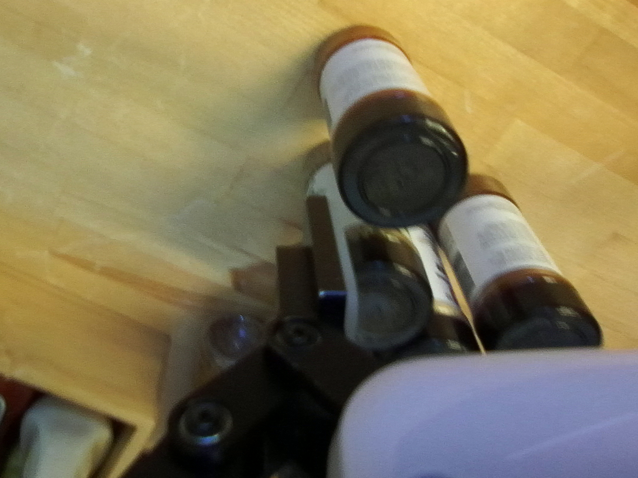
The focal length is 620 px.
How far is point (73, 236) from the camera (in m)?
0.351
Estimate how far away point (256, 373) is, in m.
0.105
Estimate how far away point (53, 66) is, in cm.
30.2
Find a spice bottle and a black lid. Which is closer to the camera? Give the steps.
Spice bottle: pixel (533, 315), depth ≈ 24.5 cm
Black lid: pixel (404, 163), depth ≈ 20.5 cm
Comparison: 20.5 < 24.5
Closer to the camera: black lid
